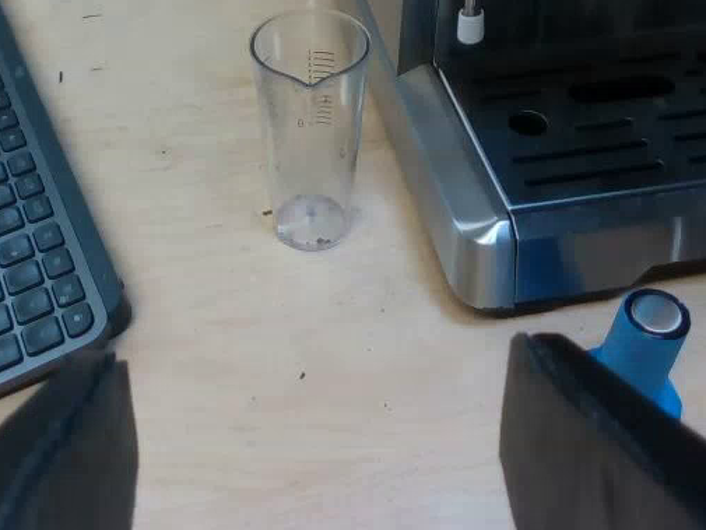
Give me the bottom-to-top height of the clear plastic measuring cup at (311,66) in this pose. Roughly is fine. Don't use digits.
Eleven centimetres.
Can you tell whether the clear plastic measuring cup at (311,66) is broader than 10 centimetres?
No.
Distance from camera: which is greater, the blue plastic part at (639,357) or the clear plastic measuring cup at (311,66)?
The clear plastic measuring cup.
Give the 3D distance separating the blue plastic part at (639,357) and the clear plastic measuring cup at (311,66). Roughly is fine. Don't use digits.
Twenty centimetres.
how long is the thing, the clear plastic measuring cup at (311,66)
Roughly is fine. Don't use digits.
Twelve centimetres.
